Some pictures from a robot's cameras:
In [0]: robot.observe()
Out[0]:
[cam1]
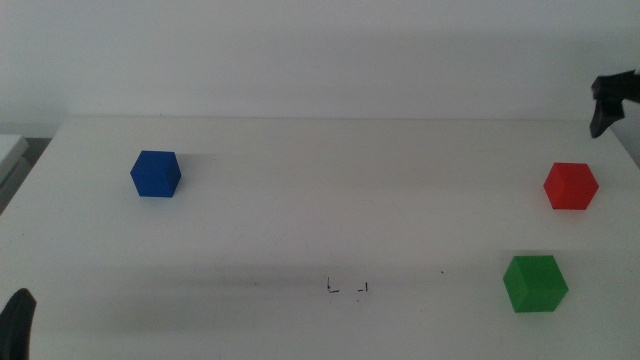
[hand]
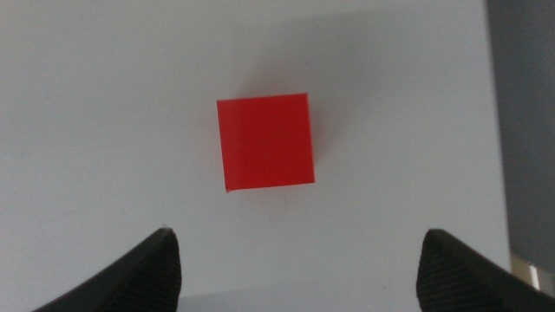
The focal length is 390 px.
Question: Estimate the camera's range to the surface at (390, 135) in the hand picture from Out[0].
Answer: 26.1cm.

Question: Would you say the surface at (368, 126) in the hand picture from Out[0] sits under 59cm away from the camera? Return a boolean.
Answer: true

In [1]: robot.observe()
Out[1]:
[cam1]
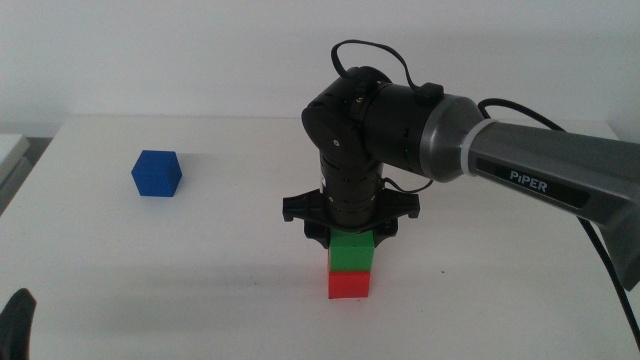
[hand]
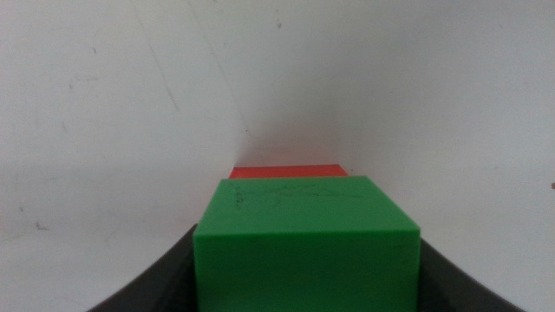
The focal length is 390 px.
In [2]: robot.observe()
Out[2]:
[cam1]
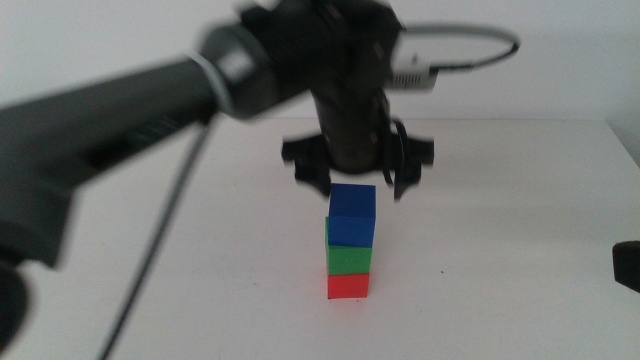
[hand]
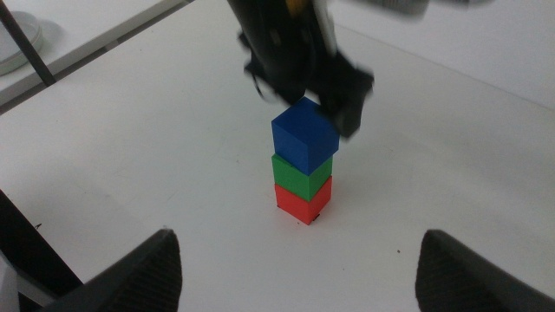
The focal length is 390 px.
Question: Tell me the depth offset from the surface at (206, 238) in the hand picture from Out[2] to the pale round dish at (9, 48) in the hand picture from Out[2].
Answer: About 23.6cm further away.

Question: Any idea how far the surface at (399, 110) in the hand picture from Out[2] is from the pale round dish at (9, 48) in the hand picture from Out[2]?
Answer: Straight line: 70.2cm.

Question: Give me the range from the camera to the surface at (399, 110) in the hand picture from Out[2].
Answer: Its depth is about 59.6cm.

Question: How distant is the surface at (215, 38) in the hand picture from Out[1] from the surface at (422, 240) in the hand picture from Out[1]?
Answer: Somewhere around 11.5cm.

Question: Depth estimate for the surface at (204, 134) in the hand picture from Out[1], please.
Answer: The camera is 17.4cm from the surface at (204, 134) in the hand picture from Out[1].

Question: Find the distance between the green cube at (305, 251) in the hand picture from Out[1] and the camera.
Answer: Estimated at 9.7cm.

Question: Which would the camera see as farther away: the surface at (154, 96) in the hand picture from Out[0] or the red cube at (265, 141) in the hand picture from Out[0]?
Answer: I think the surface at (154, 96) in the hand picture from Out[0].

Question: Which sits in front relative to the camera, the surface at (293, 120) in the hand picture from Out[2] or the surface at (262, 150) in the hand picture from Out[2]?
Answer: Pretty sure it's the surface at (293, 120) in the hand picture from Out[2].

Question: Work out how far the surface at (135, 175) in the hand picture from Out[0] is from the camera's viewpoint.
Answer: About 26.5cm.

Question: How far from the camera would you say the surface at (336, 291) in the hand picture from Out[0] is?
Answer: Looks like 27.2cm.

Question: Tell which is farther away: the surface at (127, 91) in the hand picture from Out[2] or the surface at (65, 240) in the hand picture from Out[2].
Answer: The surface at (127, 91) in the hand picture from Out[2], by depth.

